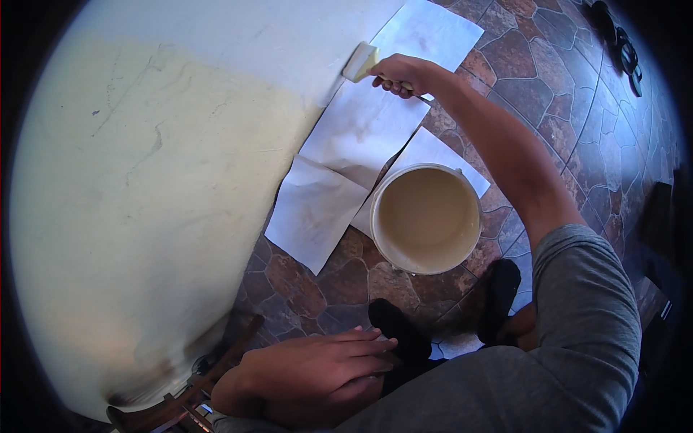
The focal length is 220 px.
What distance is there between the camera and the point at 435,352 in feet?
1.980

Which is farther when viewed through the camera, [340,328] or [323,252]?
[340,328]

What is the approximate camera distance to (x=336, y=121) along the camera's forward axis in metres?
0.509

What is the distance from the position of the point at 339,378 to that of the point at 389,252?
240mm

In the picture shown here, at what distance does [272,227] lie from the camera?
25.32 inches

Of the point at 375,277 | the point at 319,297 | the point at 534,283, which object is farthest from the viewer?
the point at 319,297

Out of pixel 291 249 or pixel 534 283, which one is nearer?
pixel 534 283

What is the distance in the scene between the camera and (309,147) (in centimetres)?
53.3

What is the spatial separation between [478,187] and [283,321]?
31.20 inches

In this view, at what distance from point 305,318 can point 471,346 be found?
0.585 metres

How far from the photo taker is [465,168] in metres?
0.445

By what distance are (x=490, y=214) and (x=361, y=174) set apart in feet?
1.078

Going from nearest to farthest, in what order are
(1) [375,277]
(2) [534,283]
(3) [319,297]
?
(2) [534,283], (1) [375,277], (3) [319,297]

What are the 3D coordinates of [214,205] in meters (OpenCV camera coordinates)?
(-0.264, -0.029, 0.378)

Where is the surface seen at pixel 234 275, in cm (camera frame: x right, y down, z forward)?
(-40.3, 19.3, 68.6)

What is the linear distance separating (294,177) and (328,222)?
15.0 cm

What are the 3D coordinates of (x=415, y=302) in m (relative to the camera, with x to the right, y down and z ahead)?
(0.187, 0.233, 0.572)

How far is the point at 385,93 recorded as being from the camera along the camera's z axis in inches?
17.81

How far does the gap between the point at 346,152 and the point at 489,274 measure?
483 mm

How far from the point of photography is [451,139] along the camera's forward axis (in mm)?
441

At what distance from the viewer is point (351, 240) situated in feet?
1.902

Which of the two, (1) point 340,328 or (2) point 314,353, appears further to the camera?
(1) point 340,328

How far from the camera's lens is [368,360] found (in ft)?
0.675
